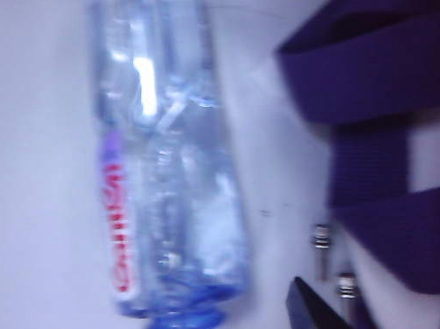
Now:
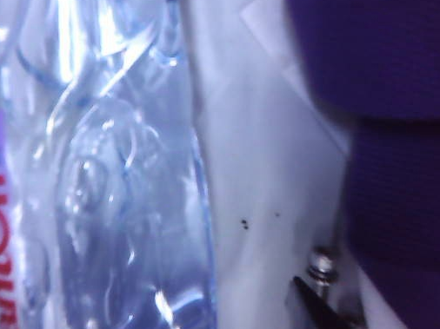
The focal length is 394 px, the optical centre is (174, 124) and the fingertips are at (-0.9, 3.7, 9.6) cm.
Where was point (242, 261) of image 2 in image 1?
[265, 238]
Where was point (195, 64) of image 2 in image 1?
[226, 108]
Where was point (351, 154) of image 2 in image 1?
[331, 156]
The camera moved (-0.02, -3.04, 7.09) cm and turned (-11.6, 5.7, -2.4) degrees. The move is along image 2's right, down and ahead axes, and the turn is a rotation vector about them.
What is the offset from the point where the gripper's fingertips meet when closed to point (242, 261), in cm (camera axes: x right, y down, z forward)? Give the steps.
Same point in image 1: (265, 238)
Lens distortion: small
Without the rotation = (265, 238) rotated by (11.6, -5.7, 2.4) degrees = (219, 157)
Shift in y = 157 - 261 = -104 px
Pixels from centre = 157 - 124 = 33 px
Depth = (focal length * move down - pixels from centre * move ahead) / shift = (394 * (-3.04) - 33 * 7.09) / (-104) = (-1197.76 - 233.97) / (-104) = -1431.73 / (-104) = 13.8 cm
Right of the camera = (x - centre x) * depth / focal length = (242 - 174) * 13.8 / 394 = 2.4 cm
Down from the camera = (y - centre y) * depth / focal length = (261 - 124) * 13.8 / 394 = 4.8 cm
Offset = (right, down, depth) - fingertips = (2.4, 4.8, 13.8) - (-0.9, 3.7, 9.6) = (3.3, 1.1, 4.2) cm
Between the fingers? no
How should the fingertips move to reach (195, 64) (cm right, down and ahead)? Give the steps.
Same point in image 1: (226, 108)
Lens distortion: small
Without the rotation = (226, 108) rotated by (11.6, -5.7, 2.4) degrees = (190, 28)
Shift in y = 28 - 64 = -36 px
Pixels from centre = 28 - 124 = -96 px
Depth = (focal length * move down - pixels from centre * move ahead) / shift = (394 * (-3.04) - (-96) * 7.09) / (-36) = (-1197.76 - (-680.64)) / (-36) = -517.12 / (-36) = 14.4 cm
Right of the camera = (x - centre x) * depth / focal length = (195 - 174) * 14.4 / 394 = 0.8 cm
Down from the camera = (y - centre y) * depth / focal length = (64 - 124) * 14.4 / 394 = -2.2 cm
Offset = (right, down, depth) - fingertips = (0.8, -2.2, 14.4) - (-0.9, 3.7, 9.6) = (1.7, -5.9, 4.8) cm
Between the fingers? no
